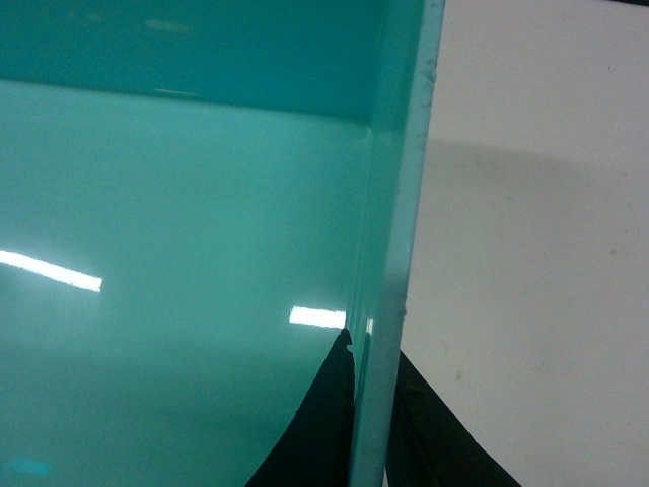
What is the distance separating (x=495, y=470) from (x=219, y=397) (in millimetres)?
111

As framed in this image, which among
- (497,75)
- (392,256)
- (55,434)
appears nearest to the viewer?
(392,256)

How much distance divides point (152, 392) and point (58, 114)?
0.413 ft

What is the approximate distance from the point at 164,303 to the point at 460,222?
0.12m

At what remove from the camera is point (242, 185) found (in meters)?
0.17

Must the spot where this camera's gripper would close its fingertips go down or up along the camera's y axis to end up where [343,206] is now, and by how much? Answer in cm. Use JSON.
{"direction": "up", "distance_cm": 4.1}

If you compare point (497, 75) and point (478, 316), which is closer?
point (478, 316)

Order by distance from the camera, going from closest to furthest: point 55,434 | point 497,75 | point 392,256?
1. point 392,256
2. point 55,434
3. point 497,75

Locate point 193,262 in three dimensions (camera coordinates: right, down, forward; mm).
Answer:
(-55, 4, 160)

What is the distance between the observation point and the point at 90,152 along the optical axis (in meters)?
0.17

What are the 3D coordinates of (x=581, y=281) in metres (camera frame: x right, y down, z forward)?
(0.102, 0.012, 0.165)

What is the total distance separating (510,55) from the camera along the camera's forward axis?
0.20 metres

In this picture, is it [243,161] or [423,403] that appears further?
[243,161]

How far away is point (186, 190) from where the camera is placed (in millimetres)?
166

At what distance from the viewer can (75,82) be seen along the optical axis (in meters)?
0.17

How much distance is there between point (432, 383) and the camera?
0.495ft

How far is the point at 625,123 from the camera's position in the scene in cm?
18.9

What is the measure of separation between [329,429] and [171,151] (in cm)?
14.1

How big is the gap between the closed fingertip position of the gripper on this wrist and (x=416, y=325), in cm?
6.1

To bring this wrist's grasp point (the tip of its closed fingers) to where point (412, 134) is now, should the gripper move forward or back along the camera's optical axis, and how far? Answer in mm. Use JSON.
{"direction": "back", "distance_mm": 36}

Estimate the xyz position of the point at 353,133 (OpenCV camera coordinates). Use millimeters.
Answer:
(9, -49, 167)

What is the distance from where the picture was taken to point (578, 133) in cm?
18.7

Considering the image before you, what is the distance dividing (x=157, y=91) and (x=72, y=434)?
0.14m

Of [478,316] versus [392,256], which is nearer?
[392,256]

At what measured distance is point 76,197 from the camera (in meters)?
0.17

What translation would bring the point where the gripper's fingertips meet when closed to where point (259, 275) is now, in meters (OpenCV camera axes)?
(-0.037, -0.014, 0.056)
